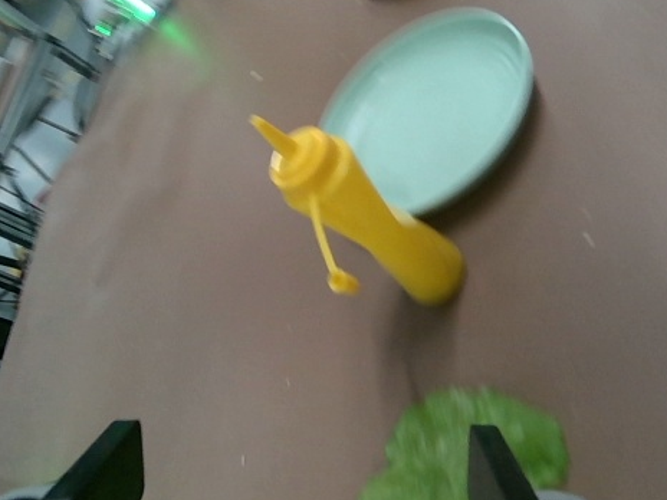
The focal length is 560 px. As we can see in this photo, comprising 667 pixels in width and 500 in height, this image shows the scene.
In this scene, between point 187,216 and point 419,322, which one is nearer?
point 419,322

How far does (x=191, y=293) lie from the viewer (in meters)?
0.574

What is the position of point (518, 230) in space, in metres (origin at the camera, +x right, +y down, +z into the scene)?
(0.120, -0.013, 0.359)

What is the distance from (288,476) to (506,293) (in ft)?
0.647

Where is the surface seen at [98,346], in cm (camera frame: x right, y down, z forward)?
(-26.9, 11.1, 64.6)

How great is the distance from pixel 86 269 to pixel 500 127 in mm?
594

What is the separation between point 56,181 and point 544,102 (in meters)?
0.898

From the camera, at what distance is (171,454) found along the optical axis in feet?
1.582

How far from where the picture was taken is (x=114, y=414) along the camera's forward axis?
56.7cm

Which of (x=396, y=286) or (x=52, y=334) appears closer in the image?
(x=396, y=286)

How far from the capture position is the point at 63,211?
0.915m

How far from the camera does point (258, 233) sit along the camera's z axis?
54.6 cm

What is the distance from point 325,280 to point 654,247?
242 millimetres

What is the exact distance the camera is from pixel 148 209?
72.3cm

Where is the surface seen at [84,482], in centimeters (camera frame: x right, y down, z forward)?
(-5.3, 4.9, 12.0)

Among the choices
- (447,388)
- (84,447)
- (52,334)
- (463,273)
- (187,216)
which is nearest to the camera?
(447,388)

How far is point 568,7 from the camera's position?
416 millimetres

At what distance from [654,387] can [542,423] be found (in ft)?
0.189

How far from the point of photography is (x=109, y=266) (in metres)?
0.720

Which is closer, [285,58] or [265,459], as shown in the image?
[265,459]

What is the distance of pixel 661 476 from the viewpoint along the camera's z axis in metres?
0.254

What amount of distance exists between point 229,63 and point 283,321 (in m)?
0.449

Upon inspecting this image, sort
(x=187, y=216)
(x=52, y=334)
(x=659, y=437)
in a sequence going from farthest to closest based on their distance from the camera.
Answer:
(x=52, y=334) → (x=187, y=216) → (x=659, y=437)
